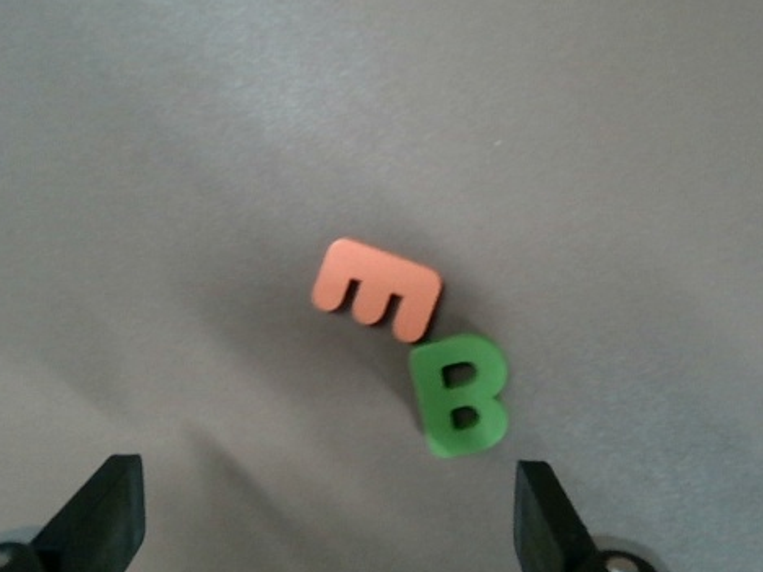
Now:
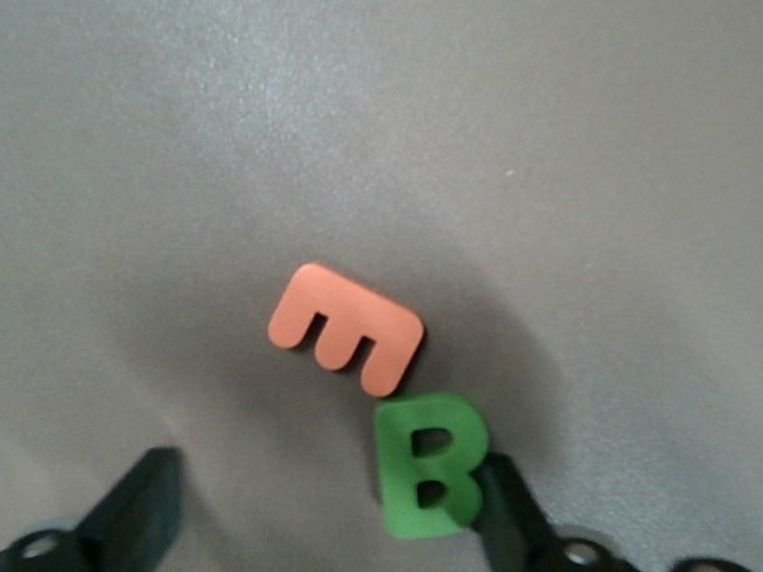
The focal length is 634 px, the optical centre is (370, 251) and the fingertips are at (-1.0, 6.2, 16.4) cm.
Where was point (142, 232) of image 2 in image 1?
[199, 230]
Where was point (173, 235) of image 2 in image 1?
[225, 230]
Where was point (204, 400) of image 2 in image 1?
[266, 361]
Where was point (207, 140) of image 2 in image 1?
[243, 147]
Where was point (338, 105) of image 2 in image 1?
[347, 104]
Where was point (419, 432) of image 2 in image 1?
[448, 367]
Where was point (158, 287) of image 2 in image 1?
[217, 274]
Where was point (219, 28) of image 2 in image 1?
[239, 53]
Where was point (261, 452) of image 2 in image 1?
[318, 398]
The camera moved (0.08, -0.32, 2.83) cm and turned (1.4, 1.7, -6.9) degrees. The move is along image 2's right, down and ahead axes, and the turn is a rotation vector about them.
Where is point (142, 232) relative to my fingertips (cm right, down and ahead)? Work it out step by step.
In image 1: (199, 230)
Lens distortion: small
With the camera's turn undone = (199, 230) rotated by (-1.4, -1.7, 6.9) degrees = (182, 224)
Disparity in x = 182 - 142 = 40 px
Pixels from centre = 182 - 370 = -188 px
Depth = (focal length * move right - pixels from centre * move ahead) / disparity = (634 * 0.08 - (-188) * 2.83) / 40 = (50.72 - (-532.04)) / 40 = 582.76 / 40 = 14.6 cm
Right of the camera = (x - centre x) * depth / focal length = (142 - 370) * 14.6 / 634 = -5.3 cm
Down from the camera = (y - centre y) * depth / focal length = (232 - 251) * 14.6 / 634 = -0.4 cm
From the fingertips = (right, down, depth) - fingertips = (-5.3, -0.4, 14.6) - (-1.0, 6.2, 16.4) = (-4.3, -6.6, -1.8) cm
Between the fingers? no
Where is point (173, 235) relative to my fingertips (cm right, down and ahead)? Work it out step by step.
In image 1: (225, 230)
Lens distortion: small
With the camera's turn undone = (225, 230) rotated by (-1.4, -1.7, 6.9) degrees = (208, 227)
Disparity in x = 208 - 173 = 35 px
Pixels from centre = 208 - 370 = -162 px
Depth = (focal length * move right - pixels from centre * move ahead) / disparity = (634 * 0.08 - (-162) * 2.83) / 35 = (50.72 - (-458.46)) / 35 = 509.18 / 35 = 14.5 cm
Right of the camera = (x - centre x) * depth / focal length = (173 - 370) * 14.5 / 634 = -4.5 cm
Down from the camera = (y - centre y) * depth / focal length = (235 - 251) * 14.5 / 634 = -0.4 cm
From the fingertips = (right, down, depth) - fingertips = (-4.5, -0.4, 14.5) - (-1.0, 6.2, 16.4) = (-3.5, -6.6, -1.9) cm
Between the fingers? no
